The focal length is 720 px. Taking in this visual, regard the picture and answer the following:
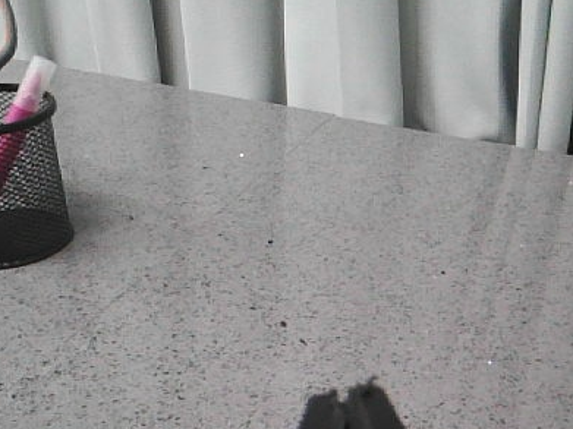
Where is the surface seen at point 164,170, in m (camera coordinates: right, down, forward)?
(-0.104, -0.037, 0.633)

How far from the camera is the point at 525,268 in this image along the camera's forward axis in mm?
485

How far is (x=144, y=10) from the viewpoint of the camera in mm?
817

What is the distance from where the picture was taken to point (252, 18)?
76.1cm

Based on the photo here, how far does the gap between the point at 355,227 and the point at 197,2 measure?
355mm

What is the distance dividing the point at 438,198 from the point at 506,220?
60 mm

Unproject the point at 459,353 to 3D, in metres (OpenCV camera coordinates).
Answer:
(0.099, 0.080, 0.404)

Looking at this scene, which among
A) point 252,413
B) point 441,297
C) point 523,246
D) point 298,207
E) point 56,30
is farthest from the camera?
point 56,30

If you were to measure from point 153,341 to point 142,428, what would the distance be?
70 millimetres

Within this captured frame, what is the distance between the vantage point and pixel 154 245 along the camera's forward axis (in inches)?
20.37

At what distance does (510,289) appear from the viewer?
0.463m

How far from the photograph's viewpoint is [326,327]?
429 millimetres

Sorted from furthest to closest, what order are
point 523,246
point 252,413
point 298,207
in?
1. point 298,207
2. point 523,246
3. point 252,413

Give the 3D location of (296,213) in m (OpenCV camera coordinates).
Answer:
(0.008, -0.001, 0.561)

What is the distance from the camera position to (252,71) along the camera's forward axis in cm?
78.8

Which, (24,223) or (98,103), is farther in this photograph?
(98,103)

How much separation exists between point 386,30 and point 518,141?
0.551 feet

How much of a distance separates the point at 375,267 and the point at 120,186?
9.20 inches

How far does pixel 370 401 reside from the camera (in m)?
0.105

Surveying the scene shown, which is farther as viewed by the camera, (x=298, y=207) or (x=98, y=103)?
(x=98, y=103)

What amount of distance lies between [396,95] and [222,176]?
8.60 inches

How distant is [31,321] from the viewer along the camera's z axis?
17.24 inches

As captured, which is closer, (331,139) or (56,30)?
(331,139)
